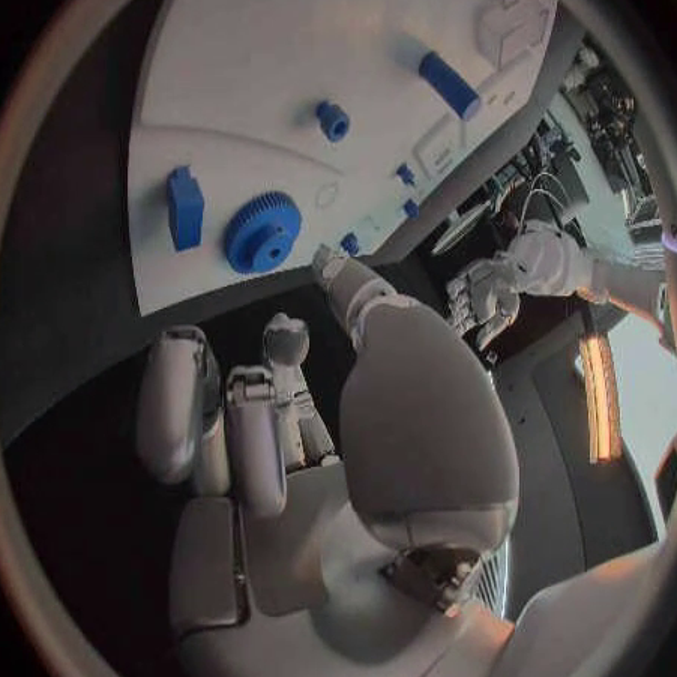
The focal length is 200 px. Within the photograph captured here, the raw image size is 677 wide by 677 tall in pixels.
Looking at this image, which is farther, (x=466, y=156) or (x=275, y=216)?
(x=466, y=156)

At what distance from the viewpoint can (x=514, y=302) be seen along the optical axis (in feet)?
0.844

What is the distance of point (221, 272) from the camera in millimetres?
149

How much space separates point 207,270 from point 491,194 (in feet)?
5.733

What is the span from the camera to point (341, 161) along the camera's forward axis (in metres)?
0.138

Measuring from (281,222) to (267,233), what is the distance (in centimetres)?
1.5

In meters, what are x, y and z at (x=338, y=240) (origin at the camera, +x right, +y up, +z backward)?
(0.000, 0.104, -0.258)

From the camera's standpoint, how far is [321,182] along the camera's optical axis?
0.479ft

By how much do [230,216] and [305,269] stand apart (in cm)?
15.8

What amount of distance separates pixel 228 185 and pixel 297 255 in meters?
0.129

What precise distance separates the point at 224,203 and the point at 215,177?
19 millimetres

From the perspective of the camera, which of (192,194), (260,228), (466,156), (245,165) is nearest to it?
(192,194)

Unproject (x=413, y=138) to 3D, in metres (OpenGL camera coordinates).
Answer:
(0.073, 0.159, -0.157)

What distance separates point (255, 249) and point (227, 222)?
2.5 cm

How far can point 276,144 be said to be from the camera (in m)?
0.094

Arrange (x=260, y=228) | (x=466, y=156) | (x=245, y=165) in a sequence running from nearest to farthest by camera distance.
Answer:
(x=245, y=165), (x=260, y=228), (x=466, y=156)

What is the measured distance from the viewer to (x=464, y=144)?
205 millimetres

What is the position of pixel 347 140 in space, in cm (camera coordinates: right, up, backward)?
(0.6, 11.4, -12.0)

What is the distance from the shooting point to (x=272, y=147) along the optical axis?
0.308 feet

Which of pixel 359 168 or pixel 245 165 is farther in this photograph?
pixel 359 168

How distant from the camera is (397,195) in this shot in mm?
250

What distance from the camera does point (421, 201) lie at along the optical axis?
1.072 ft

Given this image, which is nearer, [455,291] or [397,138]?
[397,138]
